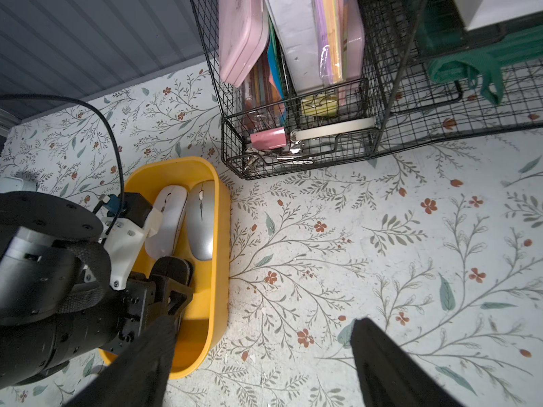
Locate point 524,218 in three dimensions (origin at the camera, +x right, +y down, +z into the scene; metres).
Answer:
(0.269, 0.015, 0.251)

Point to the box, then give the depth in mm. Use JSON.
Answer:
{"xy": [219, 282], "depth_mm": 277}

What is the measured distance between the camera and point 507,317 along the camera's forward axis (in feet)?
0.777

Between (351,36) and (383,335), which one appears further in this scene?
(351,36)

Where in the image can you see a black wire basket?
[301, 155]

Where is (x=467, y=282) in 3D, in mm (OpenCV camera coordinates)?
(210, 78, 252)

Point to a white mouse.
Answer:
(167,214)

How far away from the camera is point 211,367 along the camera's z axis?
0.989 ft

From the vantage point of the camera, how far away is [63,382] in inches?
13.95

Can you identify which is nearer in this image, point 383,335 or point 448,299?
point 383,335

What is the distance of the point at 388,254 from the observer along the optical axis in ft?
0.913

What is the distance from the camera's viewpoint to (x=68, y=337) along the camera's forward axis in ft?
0.542

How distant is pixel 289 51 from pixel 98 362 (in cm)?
49.3

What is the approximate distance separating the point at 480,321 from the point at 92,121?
733 millimetres

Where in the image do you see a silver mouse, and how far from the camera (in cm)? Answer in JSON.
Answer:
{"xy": [201, 222], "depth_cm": 32.6}

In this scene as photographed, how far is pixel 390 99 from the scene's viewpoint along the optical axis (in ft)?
0.667

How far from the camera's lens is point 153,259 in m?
0.351

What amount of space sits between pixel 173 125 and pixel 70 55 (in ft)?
0.855

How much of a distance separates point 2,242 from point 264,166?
26.9 cm

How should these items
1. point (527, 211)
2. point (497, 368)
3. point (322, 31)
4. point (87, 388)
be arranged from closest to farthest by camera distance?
point (87, 388) → point (322, 31) → point (497, 368) → point (527, 211)

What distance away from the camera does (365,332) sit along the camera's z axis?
87 mm
